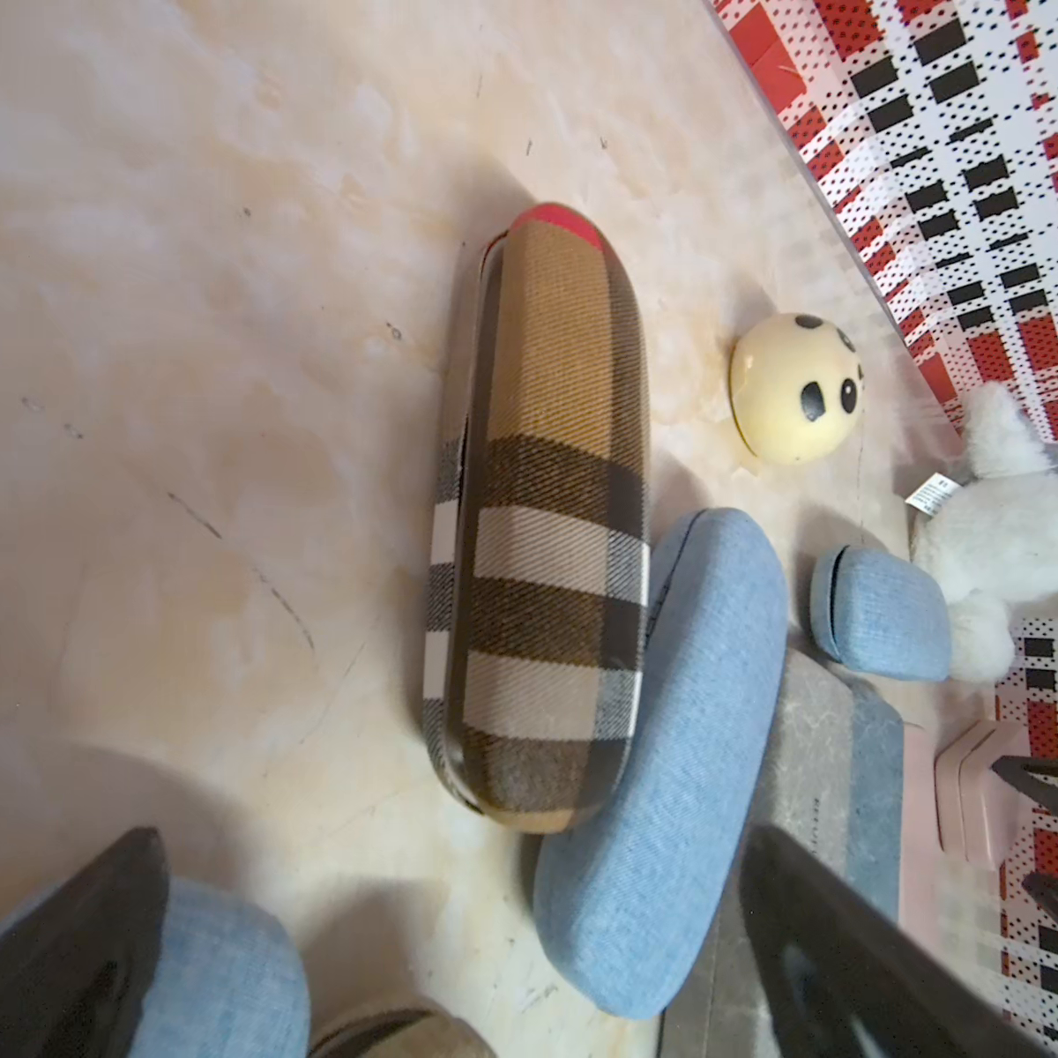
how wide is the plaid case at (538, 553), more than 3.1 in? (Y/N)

N.

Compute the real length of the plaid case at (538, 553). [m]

I'd put the plaid case at (538, 553) at 0.151 m.

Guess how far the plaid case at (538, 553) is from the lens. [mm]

It's about 140 mm away.

